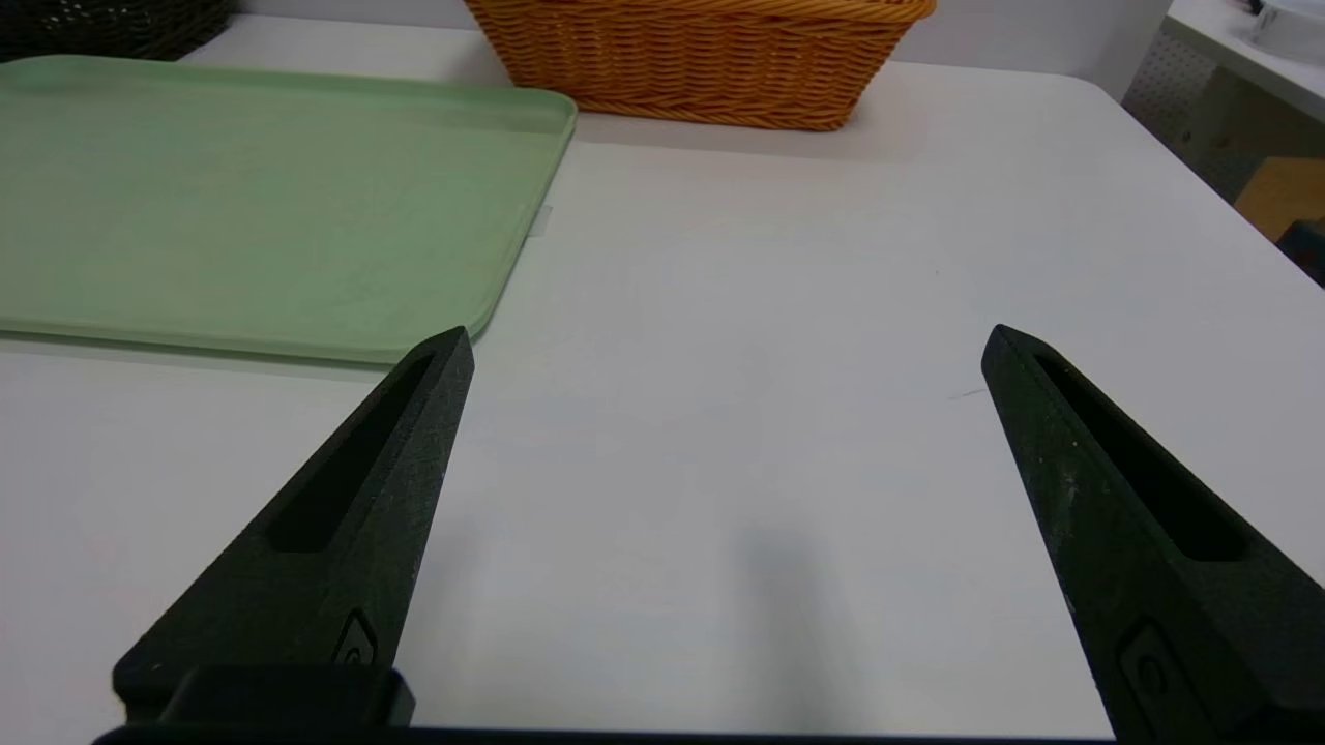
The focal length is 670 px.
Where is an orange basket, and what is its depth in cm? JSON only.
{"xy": [757, 63], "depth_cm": 40.7}
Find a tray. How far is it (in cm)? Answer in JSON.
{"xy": [269, 213], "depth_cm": 34.0}
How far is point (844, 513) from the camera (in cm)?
22.4
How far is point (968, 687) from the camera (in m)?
0.183
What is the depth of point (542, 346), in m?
0.278
